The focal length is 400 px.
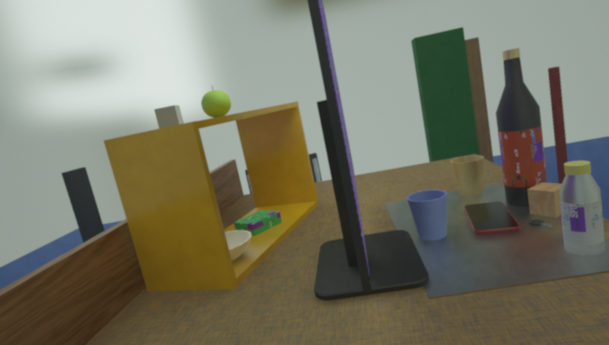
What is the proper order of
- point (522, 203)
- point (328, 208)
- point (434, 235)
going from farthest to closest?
point (328, 208)
point (522, 203)
point (434, 235)

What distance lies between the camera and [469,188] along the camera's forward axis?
2.971 ft

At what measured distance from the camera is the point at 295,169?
3.622 ft

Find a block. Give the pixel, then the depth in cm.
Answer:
(545,199), 70.4 cm

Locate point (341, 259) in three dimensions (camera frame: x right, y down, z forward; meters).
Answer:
(0.064, 0.149, 0.684)

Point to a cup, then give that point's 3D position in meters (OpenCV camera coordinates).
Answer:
[429, 213], at (0.218, 0.072, 0.692)

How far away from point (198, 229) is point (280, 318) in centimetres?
21.8

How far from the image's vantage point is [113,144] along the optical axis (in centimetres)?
69.9

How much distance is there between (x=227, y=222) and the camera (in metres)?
1.128

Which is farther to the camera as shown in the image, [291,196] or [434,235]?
[291,196]

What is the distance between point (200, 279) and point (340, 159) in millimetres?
465

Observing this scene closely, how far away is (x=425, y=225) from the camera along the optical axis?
702mm

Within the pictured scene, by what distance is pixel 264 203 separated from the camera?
116.3 centimetres

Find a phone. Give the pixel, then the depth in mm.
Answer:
(490, 218), 729 mm

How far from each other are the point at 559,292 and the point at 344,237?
294mm

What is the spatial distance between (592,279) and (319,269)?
0.372 meters

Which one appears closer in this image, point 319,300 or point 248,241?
point 319,300

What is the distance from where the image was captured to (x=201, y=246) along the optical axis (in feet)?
2.248

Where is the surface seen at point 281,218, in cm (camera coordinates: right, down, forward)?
(-5.7, 11.7, 100.3)

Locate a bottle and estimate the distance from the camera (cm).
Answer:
[519,134], 74.9 cm

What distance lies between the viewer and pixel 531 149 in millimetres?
750
